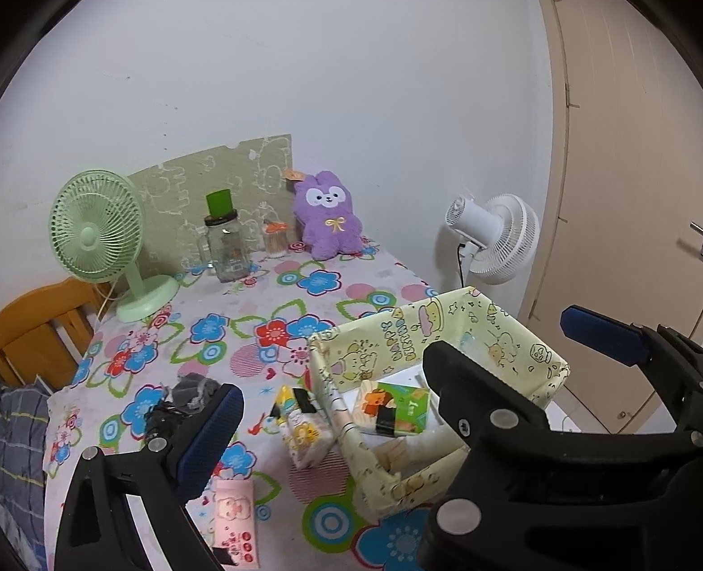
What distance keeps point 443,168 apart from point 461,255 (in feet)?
0.92

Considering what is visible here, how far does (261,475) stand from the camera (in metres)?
0.21

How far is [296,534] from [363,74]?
85.0cm

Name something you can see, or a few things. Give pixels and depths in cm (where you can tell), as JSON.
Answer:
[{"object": "green tissue pack", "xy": [396, 406], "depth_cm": 23.8}, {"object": "grey sock", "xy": [193, 390], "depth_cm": 25.4}, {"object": "white fan", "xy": [499, 237], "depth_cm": 69.2}, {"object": "green desk fan", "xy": [99, 237]}, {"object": "yellow tissue pack", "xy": [301, 426], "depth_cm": 21.0}, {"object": "small toothpick jar", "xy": [277, 242], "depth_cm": 60.9}]

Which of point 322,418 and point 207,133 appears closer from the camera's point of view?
point 322,418

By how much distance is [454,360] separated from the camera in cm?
8.2

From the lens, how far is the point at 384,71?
1.856 ft

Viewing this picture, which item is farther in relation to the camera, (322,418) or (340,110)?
(340,110)

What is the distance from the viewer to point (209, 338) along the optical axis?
0.39m

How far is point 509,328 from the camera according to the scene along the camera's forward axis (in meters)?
0.24

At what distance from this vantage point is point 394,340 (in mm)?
270

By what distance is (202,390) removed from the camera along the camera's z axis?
0.834 feet

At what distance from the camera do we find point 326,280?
51.7cm

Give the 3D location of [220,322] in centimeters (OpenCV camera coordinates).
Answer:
(-21.8, 5.9, 42.0)

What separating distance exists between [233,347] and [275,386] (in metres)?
0.11

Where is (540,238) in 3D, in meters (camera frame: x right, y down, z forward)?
(0.845, -0.229, 1.027)

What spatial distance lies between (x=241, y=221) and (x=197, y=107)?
313 millimetres

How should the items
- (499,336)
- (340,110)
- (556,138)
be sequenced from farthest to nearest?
1. (556,138)
2. (340,110)
3. (499,336)
